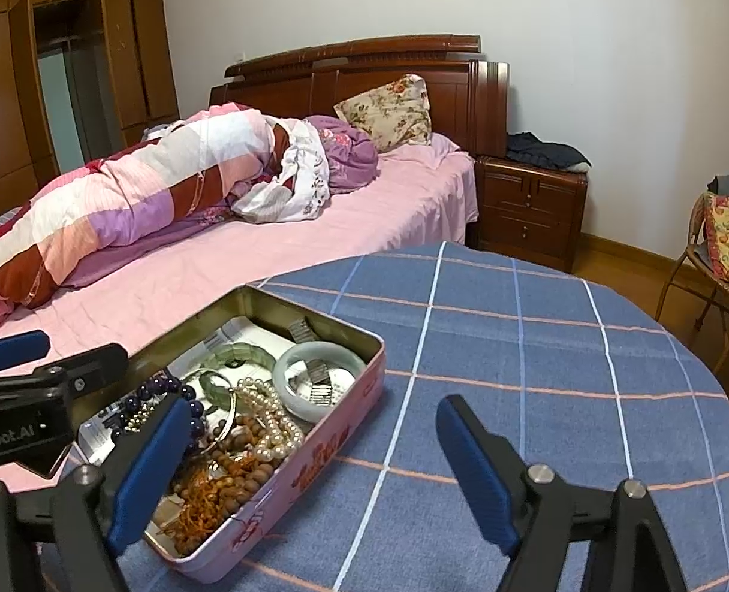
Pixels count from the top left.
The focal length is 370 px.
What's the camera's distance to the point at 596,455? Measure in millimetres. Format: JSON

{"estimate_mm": 207}

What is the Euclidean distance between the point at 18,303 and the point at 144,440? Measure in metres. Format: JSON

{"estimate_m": 0.978}

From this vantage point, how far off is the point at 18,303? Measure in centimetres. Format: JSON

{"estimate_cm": 62.4}

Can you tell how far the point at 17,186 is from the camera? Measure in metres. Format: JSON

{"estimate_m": 1.576}

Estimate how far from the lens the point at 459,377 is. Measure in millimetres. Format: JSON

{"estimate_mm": 282}

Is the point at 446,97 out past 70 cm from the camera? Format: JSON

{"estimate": true}

